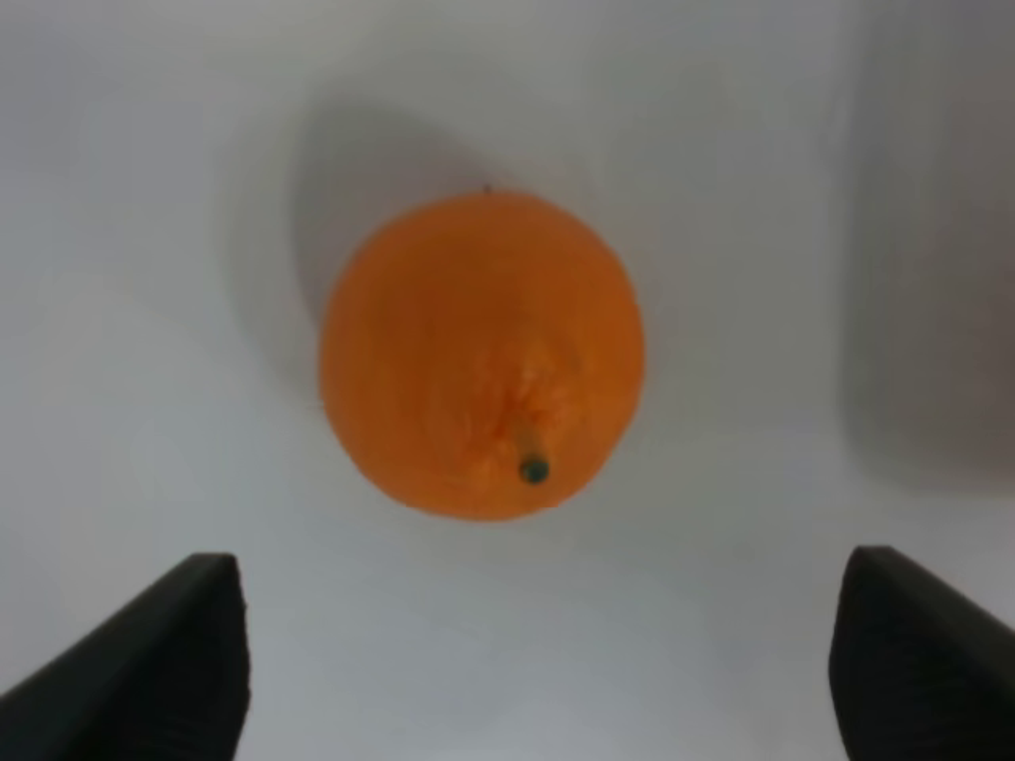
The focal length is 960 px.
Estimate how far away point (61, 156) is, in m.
0.25
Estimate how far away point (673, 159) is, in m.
0.27
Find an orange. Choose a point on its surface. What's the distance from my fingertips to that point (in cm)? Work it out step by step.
Where the fingertips would meet: at (542, 620), depth: about 12.4 cm
Orange: at (484, 341), depth: about 20.0 cm
Ahead = object depth - fingertip depth = 20.0 - 12.4 = 7.6 cm
Right of the fingertips: about -1.0 cm
Down from the fingertips: about -3.9 cm
Distance = sqrt(ahead^2 + right^2 + down^2) = sqrt(7.6^2 + (-1.0)^2 + (-3.9)^2) = 8.6 cm
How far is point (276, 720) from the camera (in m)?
0.29
